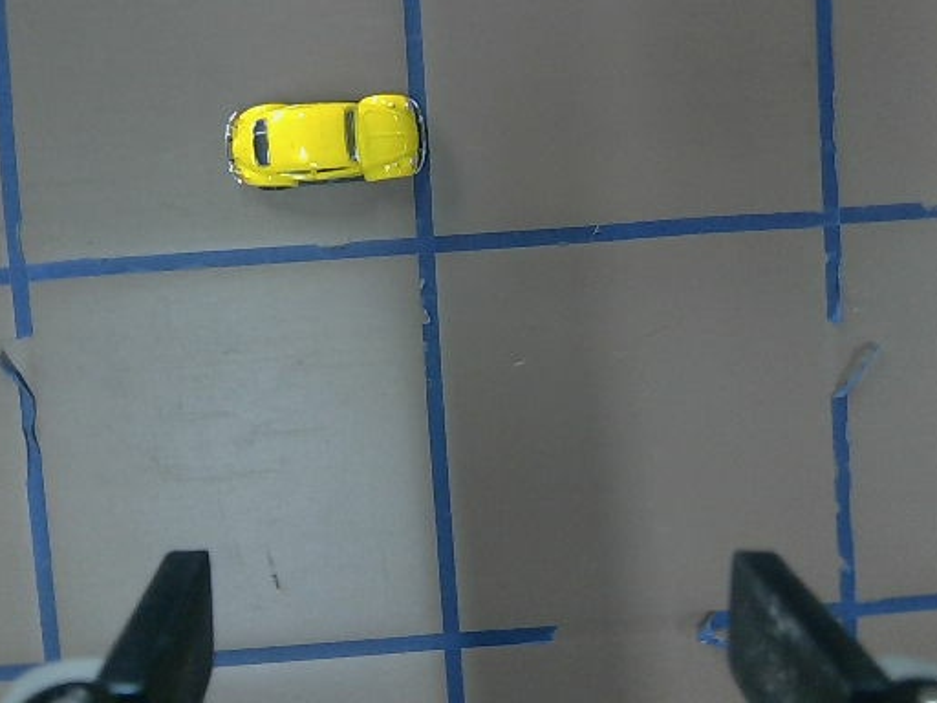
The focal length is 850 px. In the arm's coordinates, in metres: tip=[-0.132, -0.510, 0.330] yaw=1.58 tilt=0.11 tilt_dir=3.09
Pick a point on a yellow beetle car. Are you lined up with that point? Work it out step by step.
Yellow beetle car: at (317, 143)
Where the gripper would land: (421, 363)
Offset right in the picture ≈ -0.055 m
Offset up in the picture ≈ 0.126 m
Picture right, in the arm's axes = (cos(yaw), sin(yaw)) = (cos(1.58), sin(1.58)) = (-0.009, 1.000)
Picture up, in the arm's axes = (-sin(yaw), cos(yaw)) = (-1.000, -0.009)
Move = offset right * picture right + offset up * picture up = -0.055 * (-0.009, 1.000) + 0.126 * (-1.000, -0.009) = (-0.126, -0.056) m
New position = tip + move = (-0.132, -0.510) + (-0.126, -0.056) = (-0.258, -0.566) m
Distance to move = sqrt((-0.126)^2 + (-0.056)^2) = 0.138 m
Lined up (within 0.02 m)? 0.138 >= 0.02, so no
